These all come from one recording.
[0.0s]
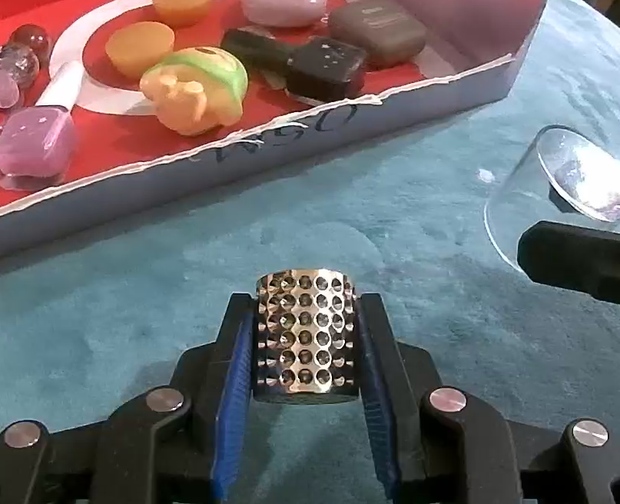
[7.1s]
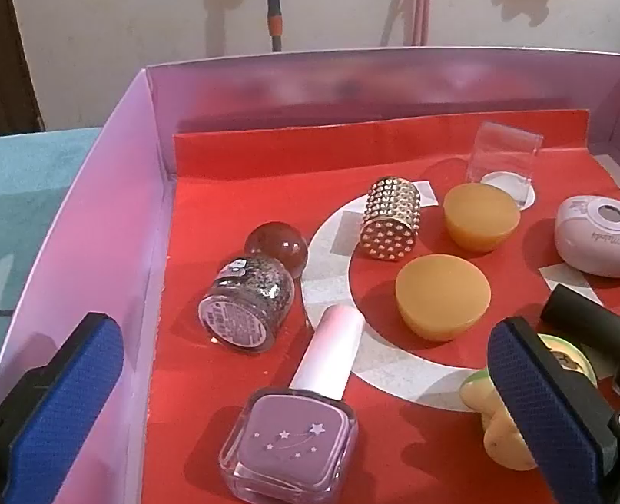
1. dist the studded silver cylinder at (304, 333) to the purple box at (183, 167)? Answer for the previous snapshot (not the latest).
roughly 0.079 metres
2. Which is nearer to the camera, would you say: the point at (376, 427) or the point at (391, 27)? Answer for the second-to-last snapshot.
the point at (376, 427)
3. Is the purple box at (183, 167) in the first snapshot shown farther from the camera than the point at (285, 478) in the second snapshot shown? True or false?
true
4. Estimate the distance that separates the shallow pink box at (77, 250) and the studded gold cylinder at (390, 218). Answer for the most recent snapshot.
roughly 0.124 metres
